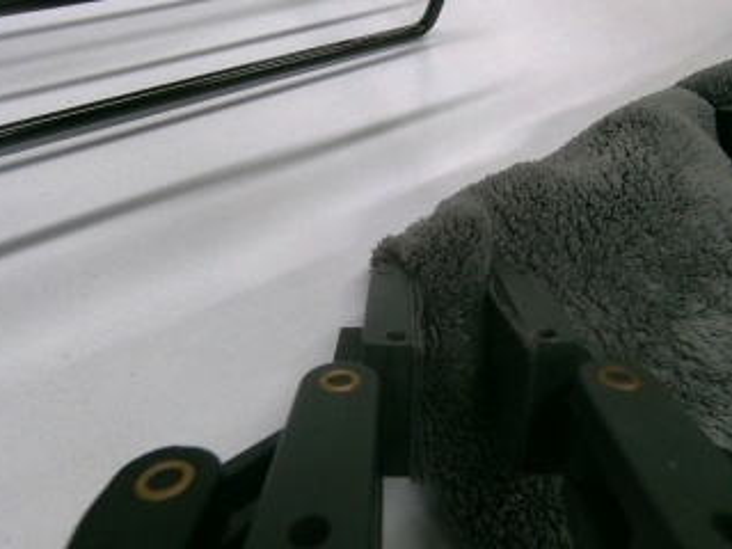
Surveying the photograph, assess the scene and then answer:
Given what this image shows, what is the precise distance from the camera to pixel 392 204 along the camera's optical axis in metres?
0.129

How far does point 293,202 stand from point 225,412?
0.170 ft

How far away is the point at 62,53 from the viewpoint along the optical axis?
130 mm

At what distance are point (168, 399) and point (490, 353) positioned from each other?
6.5cm

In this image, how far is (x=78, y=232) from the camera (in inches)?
4.43

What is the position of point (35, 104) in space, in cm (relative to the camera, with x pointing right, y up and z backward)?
(-7.9, 4.1, -12.3)

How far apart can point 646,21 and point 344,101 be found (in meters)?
0.129

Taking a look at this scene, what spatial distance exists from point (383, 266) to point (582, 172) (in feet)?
0.151

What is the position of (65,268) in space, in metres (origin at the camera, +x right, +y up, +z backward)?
(-0.064, 0.001, -0.109)

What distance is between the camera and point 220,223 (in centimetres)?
11.9

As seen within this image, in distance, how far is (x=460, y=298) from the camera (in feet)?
0.294

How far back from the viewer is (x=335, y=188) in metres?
0.128

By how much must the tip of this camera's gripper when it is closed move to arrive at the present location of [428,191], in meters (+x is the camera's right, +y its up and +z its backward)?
(0.000, 0.030, -0.020)

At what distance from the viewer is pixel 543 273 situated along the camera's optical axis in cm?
9.5

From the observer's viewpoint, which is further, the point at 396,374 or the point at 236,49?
the point at 236,49

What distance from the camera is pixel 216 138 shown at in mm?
128

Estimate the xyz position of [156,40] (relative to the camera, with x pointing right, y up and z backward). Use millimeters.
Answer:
(-56, 63, -137)

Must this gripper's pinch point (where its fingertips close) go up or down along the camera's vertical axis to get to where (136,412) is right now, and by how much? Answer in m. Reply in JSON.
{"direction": "down", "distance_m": 0.020}

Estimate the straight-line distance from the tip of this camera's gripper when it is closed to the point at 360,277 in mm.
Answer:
20

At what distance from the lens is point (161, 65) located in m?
0.134

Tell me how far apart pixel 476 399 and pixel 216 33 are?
0.398ft

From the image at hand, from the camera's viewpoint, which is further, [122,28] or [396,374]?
[122,28]

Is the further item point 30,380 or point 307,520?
point 30,380

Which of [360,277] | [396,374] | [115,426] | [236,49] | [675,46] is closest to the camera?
[396,374]

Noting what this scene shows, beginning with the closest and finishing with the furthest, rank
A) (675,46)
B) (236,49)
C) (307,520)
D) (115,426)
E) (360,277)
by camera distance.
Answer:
(307,520), (115,426), (360,277), (236,49), (675,46)

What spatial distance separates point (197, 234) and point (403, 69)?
79 millimetres

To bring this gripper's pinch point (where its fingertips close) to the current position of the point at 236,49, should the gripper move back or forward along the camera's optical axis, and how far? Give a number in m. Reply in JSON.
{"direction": "forward", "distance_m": 0.027}
